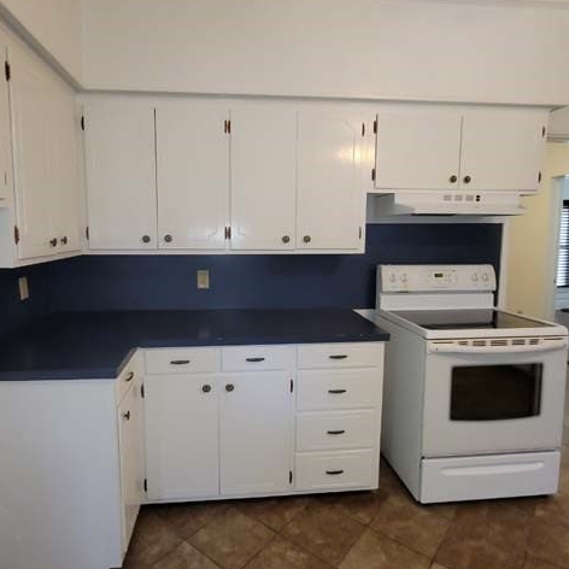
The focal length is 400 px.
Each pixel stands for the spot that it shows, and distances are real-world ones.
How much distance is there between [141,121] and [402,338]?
73.8 inches

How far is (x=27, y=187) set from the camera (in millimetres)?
1492

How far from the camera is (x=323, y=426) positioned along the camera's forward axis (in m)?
2.15

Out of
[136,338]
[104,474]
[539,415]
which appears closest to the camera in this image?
[104,474]

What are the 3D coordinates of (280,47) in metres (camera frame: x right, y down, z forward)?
(-0.03, -1.24, 2.06)

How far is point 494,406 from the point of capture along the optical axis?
2220mm

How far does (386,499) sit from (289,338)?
3.50 ft

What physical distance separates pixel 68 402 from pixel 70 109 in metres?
1.42

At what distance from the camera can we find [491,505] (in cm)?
227

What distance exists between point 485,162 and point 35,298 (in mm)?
2693

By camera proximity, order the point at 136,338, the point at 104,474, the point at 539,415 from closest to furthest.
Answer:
the point at 104,474 < the point at 136,338 < the point at 539,415

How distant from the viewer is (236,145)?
214cm

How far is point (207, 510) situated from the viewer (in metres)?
2.12

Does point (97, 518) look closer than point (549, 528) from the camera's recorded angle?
Yes

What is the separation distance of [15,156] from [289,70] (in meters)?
1.39

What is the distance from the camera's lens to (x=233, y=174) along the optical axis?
7.10 feet

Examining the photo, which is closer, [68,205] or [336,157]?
[68,205]

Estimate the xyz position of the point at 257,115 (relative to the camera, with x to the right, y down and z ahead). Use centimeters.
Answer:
(-15, -92, 214)

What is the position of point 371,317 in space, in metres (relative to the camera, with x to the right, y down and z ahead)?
(0.57, 0.22, 2.71)

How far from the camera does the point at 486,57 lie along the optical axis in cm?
223

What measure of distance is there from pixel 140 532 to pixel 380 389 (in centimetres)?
139

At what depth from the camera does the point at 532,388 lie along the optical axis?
7.42ft
